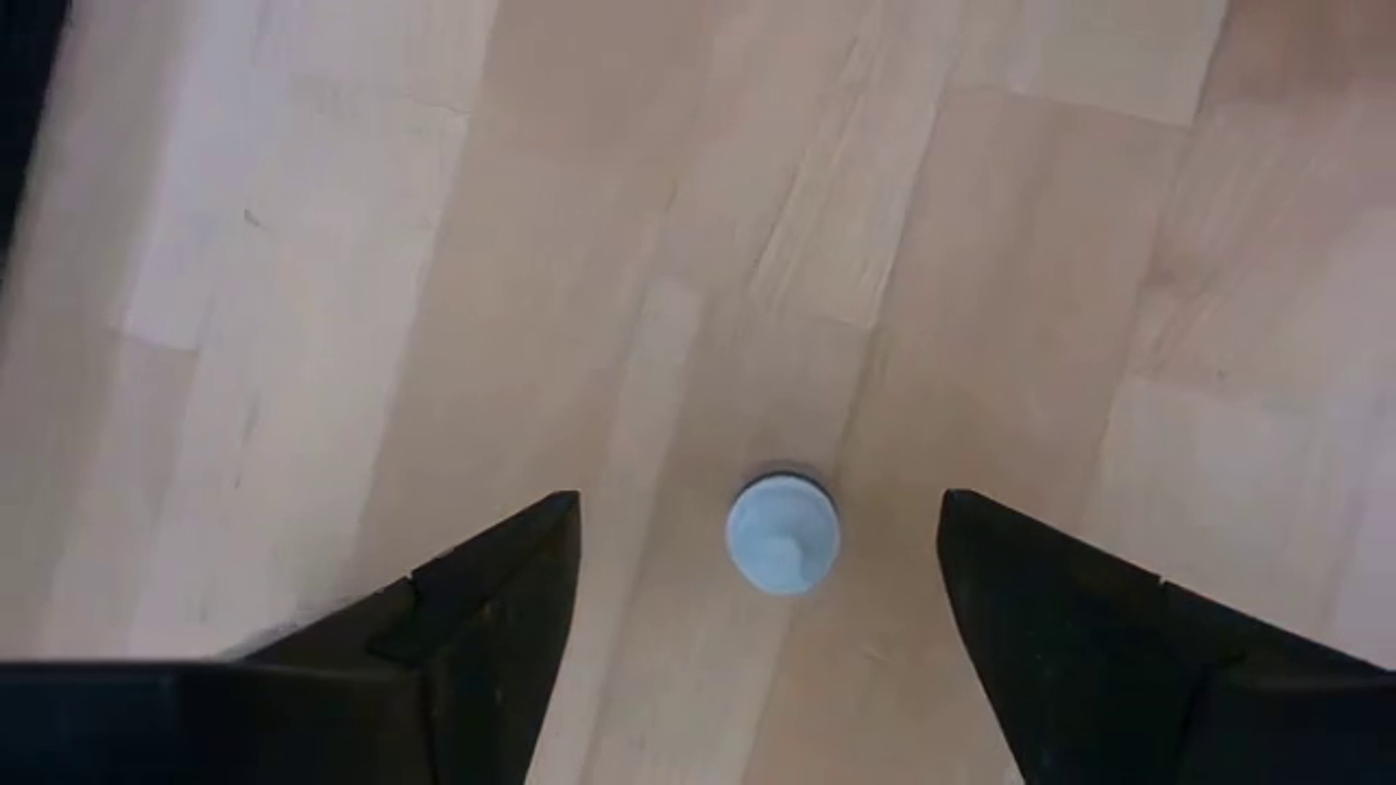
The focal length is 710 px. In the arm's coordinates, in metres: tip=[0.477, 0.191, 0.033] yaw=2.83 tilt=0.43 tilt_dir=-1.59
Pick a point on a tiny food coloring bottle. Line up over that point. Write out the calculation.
Tiny food coloring bottle: at (784, 535)
Going straight down, the gripper lands at: (769, 522)
Error right in the picture ≈ 0.003 m
Error up in the picture ≈ -0.001 m
Picture right, in the arm's axes = (cos(yaw), sin(yaw)) = (cos(2.83), sin(2.83)) = (-0.952, 0.307)
Picture up, in the arm's axes = (-sin(yaw), cos(yaw)) = (-0.307, -0.952)
Move = error right × picture right + error up × picture up = 0.003 × (-0.952, 0.307) + (-0.001) × (-0.307, -0.952) = (-0.003, 0.002) m
Goal = tip + move = (0.477, 0.191) + (-0.003, 0.002) = (0.474, 0.193) m
Length of the move = √((-0.003)² + 0.002²) = 0.004 m
Lined up before the move (within 0.02 m)? 0.004 < 0.02, so yes
